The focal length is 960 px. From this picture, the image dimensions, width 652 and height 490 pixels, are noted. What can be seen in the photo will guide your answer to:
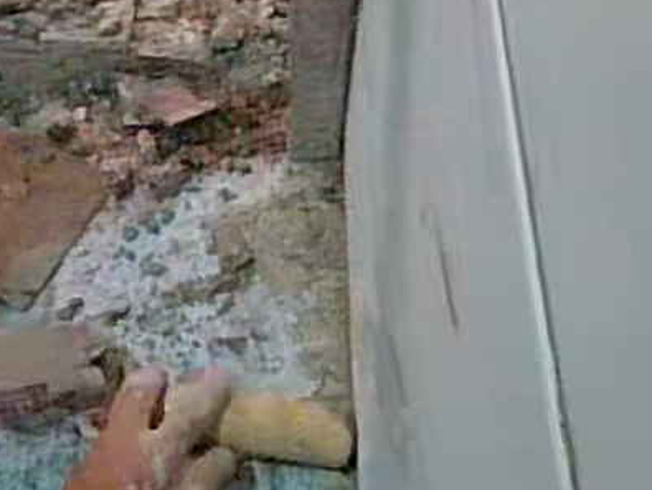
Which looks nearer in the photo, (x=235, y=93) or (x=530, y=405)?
(x=530, y=405)

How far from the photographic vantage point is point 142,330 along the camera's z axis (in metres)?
0.615

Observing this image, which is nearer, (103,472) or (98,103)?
(103,472)

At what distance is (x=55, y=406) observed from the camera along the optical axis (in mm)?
590

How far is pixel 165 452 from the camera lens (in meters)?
0.501

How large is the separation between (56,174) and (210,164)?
10.9cm

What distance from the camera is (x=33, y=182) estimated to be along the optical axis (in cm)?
67.1

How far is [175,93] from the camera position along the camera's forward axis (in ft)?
2.271

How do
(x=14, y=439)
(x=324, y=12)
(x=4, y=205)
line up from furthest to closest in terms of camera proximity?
(x=324, y=12) → (x=4, y=205) → (x=14, y=439)

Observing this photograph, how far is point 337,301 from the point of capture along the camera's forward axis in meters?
0.628

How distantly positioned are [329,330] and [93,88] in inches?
10.02

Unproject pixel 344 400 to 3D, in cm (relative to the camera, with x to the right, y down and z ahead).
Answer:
(1.1, 9.6, 59.2)

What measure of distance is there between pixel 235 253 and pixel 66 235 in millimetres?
119

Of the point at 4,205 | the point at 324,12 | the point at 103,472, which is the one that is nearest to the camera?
the point at 103,472

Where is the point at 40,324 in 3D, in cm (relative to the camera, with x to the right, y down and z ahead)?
(-18.7, 5.2, 61.9)

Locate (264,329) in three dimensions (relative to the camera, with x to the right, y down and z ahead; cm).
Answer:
(-3.9, 5.4, 61.3)

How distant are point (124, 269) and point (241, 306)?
0.281ft

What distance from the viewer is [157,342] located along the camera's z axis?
612 millimetres

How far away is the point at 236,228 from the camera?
0.655 metres

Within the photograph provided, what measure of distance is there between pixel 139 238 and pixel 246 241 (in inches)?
2.91

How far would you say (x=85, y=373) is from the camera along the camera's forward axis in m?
0.596

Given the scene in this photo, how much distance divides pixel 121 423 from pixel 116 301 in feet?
0.440

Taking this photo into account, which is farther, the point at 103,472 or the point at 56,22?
the point at 56,22
